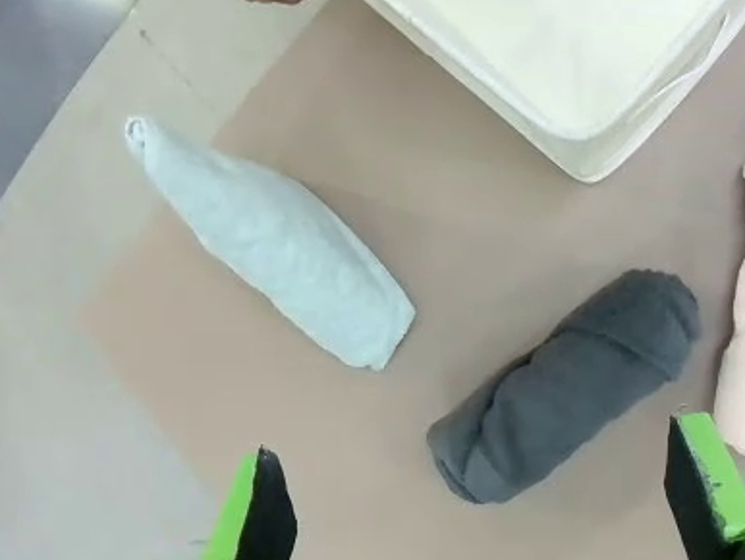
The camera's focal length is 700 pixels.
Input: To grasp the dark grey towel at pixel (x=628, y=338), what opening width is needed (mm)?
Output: 71 millimeters
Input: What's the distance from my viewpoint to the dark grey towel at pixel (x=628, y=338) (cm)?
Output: 43.3 centimeters
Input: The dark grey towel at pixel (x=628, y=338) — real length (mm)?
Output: 208 millimeters
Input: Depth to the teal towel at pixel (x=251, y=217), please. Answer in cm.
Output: 45.8 centimeters
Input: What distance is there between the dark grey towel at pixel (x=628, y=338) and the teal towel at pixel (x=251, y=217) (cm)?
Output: 25.9 centimeters
